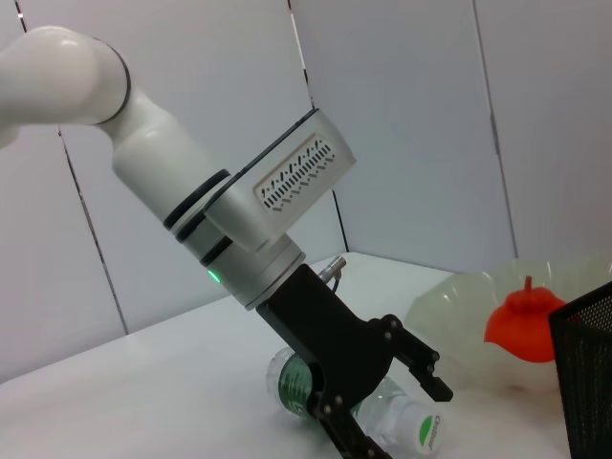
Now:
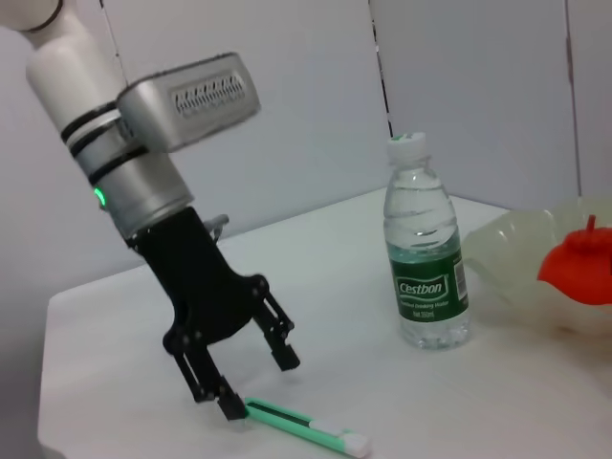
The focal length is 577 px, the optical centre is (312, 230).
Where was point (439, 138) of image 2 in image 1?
[380, 207]
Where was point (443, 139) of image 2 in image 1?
[383, 208]
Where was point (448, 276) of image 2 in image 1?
hidden
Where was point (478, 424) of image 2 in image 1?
out of view
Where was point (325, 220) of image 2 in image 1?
hidden
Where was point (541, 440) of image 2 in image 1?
out of view
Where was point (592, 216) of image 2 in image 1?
[528, 277]
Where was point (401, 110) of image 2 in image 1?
[341, 182]
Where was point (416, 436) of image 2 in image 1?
out of view
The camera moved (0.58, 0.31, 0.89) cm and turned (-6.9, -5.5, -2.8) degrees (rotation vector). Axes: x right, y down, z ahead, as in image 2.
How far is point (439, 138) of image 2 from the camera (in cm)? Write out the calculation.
In image 1: (380, 207)
Lens distortion: small
With the camera's turn undone = (380, 207) rotated by (6.9, 5.5, 2.8) degrees = (441, 141)
Disparity in y = 141 - 138 = 3 px, too small to triangulate
Estimated depth ~ 87.8 cm
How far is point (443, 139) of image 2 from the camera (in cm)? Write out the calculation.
In image 1: (383, 208)
Lens distortion: small
With the camera's turn undone = (383, 208) rotated by (6.9, 5.5, 2.8) degrees = (444, 142)
Disparity in y = 142 - 139 = 3 px, too small to triangulate
Estimated depth ~ 86.7 cm
